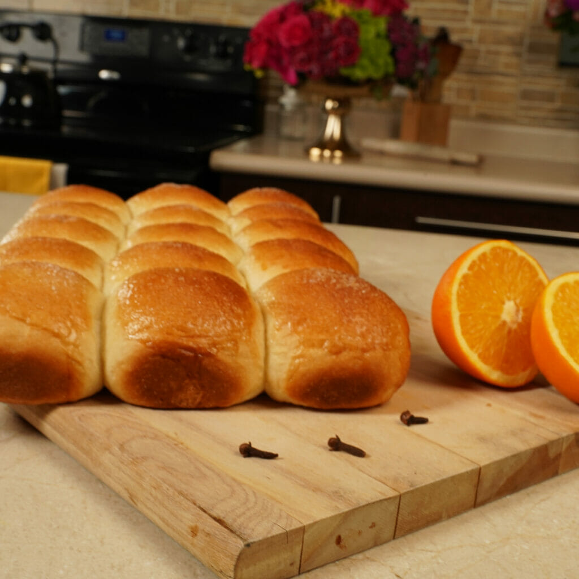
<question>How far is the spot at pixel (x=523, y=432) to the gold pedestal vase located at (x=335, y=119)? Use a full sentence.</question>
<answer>From the spot at pixel (x=523, y=432) to the gold pedestal vase located at (x=335, y=119) it is 5.0 ft.</answer>
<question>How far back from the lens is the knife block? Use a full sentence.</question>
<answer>In this image, the depth of the knife block is roughly 9.0 ft.</answer>
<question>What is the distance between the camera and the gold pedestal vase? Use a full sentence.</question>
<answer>The camera is separated from the gold pedestal vase by 8.7 ft.</answer>
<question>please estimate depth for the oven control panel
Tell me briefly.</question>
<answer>The depth of the oven control panel is 9.5 ft.</answer>
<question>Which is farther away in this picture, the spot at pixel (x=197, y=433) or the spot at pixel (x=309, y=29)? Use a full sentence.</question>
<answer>Comparing the spot at pixel (x=309, y=29) and the spot at pixel (x=197, y=433), the more distant object is the spot at pixel (x=309, y=29).</answer>
